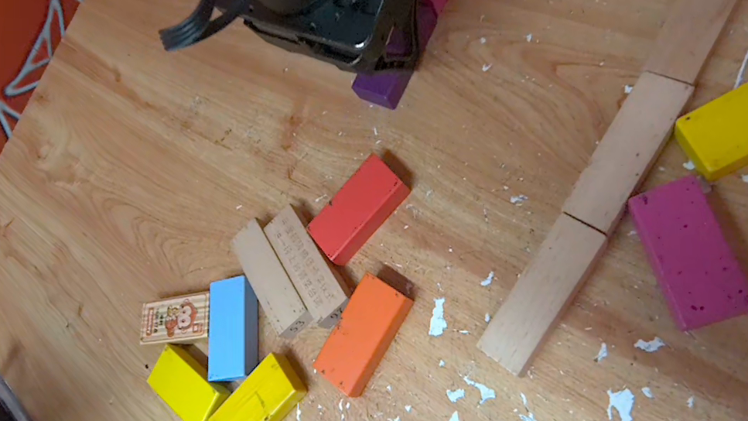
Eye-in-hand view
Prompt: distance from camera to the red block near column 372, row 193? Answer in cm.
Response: Roughly 30.4 centimetres.

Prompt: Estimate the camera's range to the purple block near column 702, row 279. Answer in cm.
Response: Roughly 22.4 centimetres.

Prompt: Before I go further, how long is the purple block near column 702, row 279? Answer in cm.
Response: Roughly 6.0 centimetres.

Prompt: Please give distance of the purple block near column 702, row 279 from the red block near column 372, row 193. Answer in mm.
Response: Roughly 168 millimetres.

